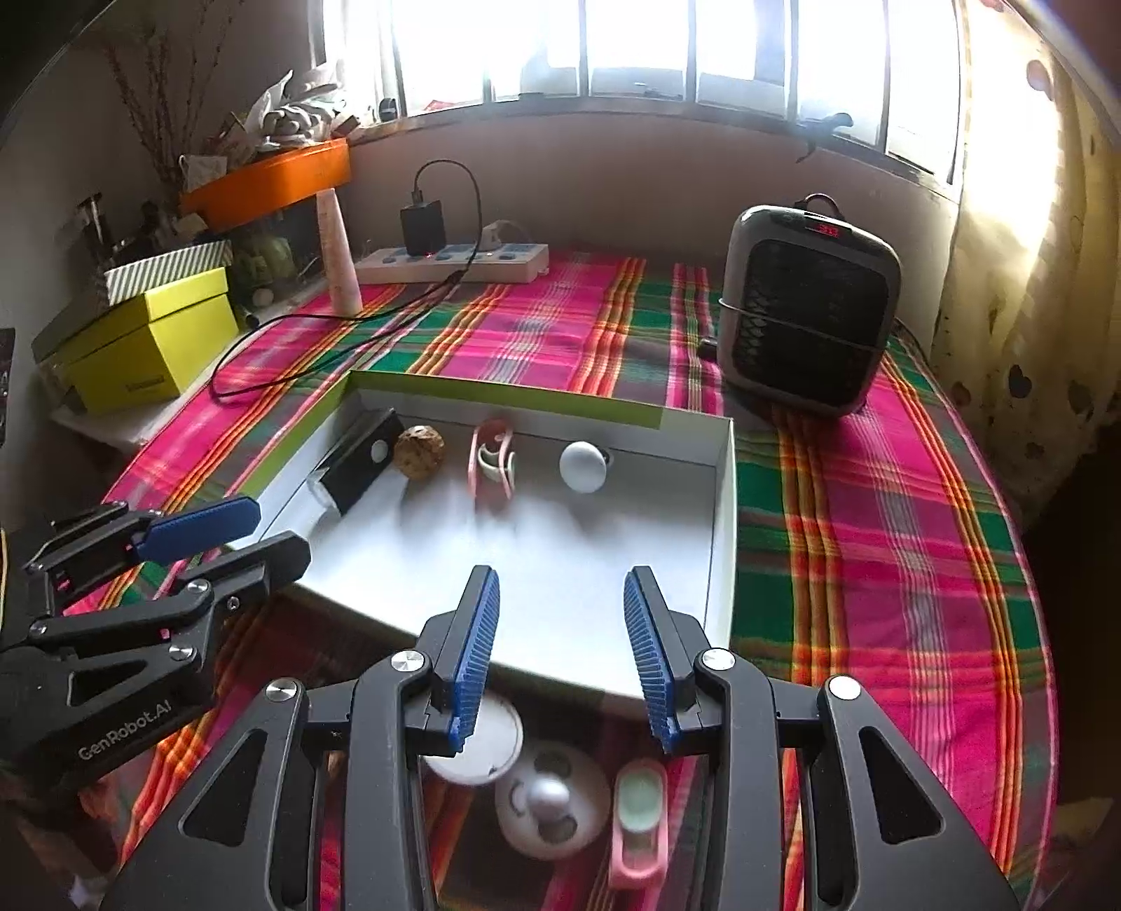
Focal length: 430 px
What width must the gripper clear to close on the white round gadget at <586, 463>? Around 0.024 m.
